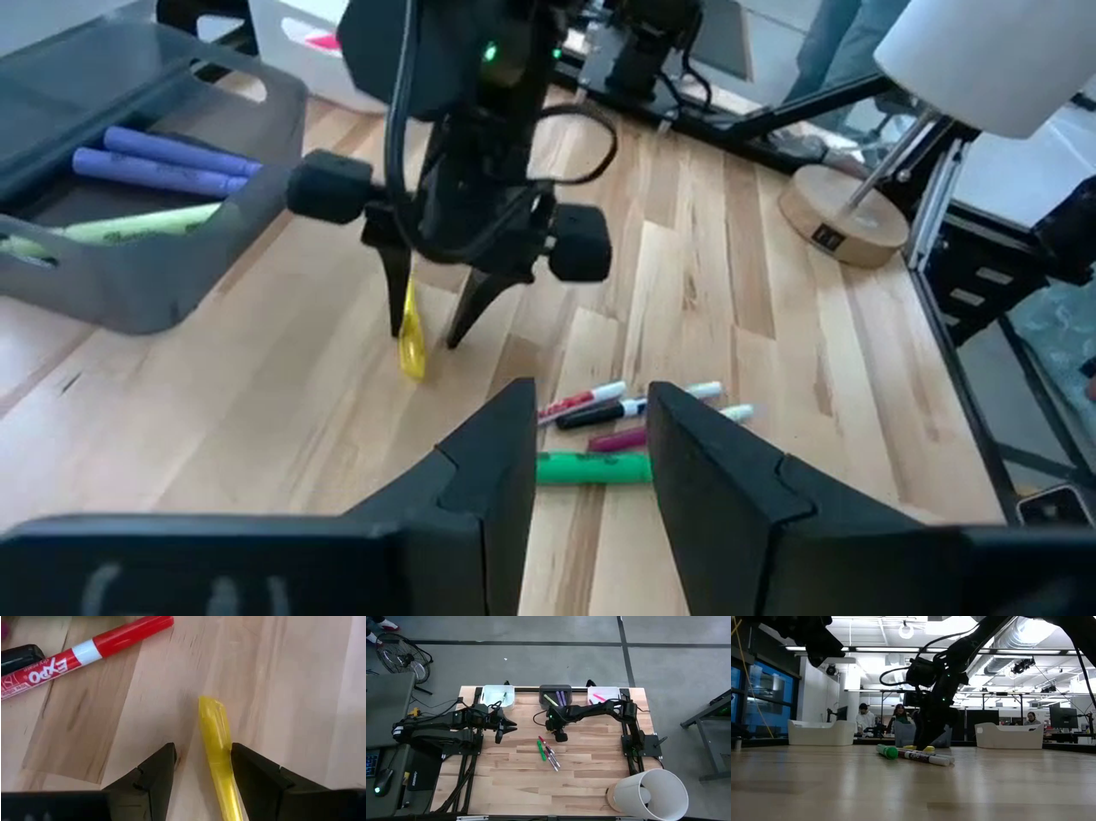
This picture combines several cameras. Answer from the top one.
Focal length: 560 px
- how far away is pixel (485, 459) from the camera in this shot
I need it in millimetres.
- Pixel (485, 459) sits about 72 mm away.
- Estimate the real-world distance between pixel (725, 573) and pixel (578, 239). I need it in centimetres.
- Somewhere around 30 cm.
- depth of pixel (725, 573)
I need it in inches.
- It's roughly 3 in from the lens.
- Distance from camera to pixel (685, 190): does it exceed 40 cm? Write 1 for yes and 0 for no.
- 1
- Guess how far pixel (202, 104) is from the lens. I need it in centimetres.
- I'd estimate 41 cm.
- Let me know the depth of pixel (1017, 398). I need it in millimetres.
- 2076 mm from the camera.
